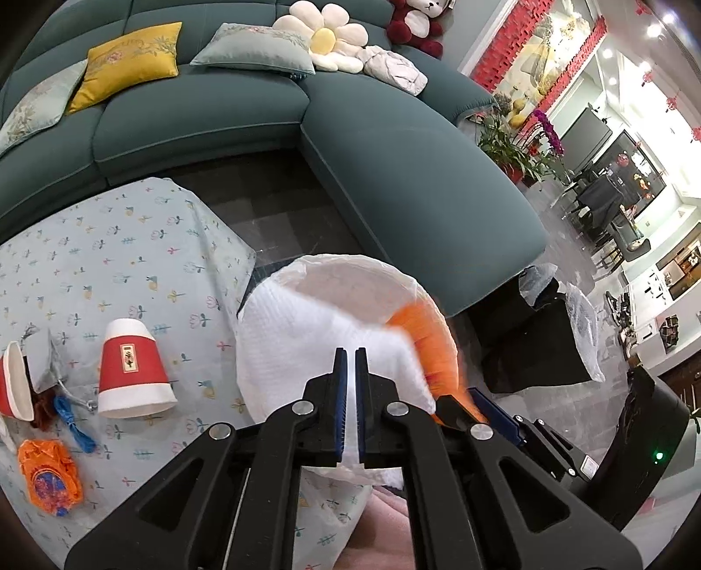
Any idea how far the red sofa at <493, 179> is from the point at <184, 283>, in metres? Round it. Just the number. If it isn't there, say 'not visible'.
not visible
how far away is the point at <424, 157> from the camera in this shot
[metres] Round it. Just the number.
0.65
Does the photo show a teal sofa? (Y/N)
Y
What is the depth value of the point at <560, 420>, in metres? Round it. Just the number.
0.95
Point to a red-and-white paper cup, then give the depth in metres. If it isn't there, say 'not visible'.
<131, 368>, 0.17 m
